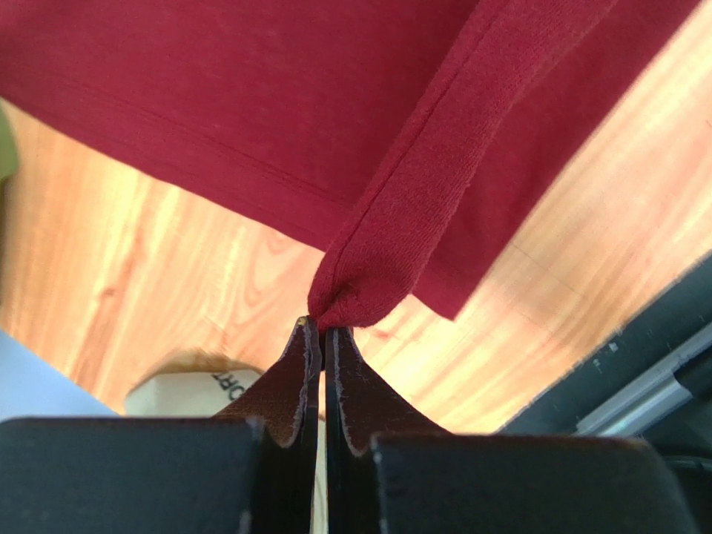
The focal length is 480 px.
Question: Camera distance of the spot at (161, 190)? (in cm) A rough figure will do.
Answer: 28 cm

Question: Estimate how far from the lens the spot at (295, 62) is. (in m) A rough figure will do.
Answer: 0.23 m

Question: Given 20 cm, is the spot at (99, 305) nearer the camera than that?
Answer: nope

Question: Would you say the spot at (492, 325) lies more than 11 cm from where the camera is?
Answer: yep

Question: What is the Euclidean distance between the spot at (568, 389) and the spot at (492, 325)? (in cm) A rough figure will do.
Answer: 6 cm

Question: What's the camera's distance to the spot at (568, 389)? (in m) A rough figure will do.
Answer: 0.27 m

